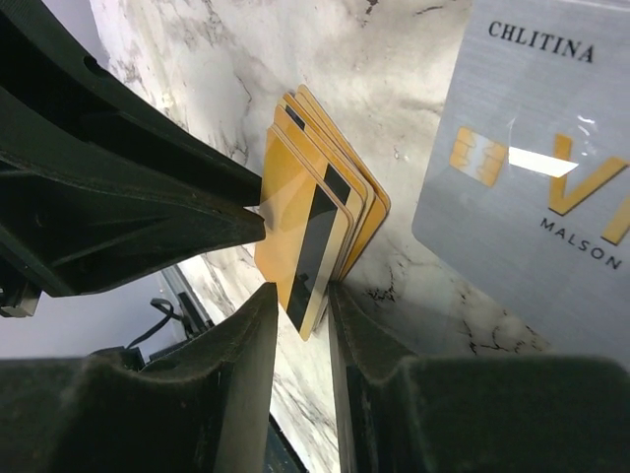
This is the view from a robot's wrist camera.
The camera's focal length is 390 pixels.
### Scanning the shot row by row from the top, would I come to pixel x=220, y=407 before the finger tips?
No.

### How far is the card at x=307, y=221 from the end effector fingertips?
2.7 cm.

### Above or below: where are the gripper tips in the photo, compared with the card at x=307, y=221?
Below.

